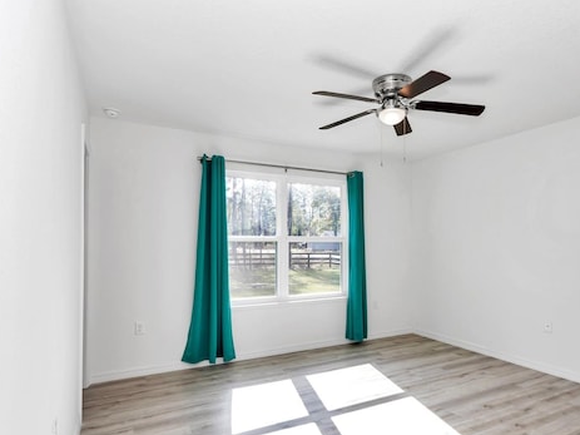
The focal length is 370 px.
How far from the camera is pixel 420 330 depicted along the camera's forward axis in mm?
5203

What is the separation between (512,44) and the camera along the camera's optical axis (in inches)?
87.4

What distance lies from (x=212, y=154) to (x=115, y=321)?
1.99m

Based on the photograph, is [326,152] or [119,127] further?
[326,152]

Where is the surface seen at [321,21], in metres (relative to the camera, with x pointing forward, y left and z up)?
(2.08, -0.18, 1.07)

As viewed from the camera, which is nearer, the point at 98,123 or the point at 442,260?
the point at 98,123

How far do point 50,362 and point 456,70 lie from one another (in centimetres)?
290

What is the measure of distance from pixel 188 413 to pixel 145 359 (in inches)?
43.9

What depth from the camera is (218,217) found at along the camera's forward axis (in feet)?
13.4

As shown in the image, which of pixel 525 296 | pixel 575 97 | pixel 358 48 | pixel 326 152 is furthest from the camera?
pixel 326 152

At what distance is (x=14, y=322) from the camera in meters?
1.11

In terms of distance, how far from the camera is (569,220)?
11.2 ft

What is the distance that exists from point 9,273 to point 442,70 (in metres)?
2.65

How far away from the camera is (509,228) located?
4.01m

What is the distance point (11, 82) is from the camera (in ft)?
3.60

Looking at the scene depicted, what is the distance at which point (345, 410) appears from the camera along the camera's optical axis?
2.89 metres

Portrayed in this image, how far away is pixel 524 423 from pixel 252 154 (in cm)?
366

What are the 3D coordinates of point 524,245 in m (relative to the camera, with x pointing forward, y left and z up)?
(3.83, -2.56, -0.30)

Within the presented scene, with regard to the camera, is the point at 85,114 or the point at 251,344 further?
the point at 251,344

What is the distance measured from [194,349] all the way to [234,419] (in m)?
1.27

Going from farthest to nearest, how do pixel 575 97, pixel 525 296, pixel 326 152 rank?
pixel 326 152 → pixel 525 296 → pixel 575 97

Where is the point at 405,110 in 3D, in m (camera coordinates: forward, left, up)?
(2.56, -0.81, 0.74)

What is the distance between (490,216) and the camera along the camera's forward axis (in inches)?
167
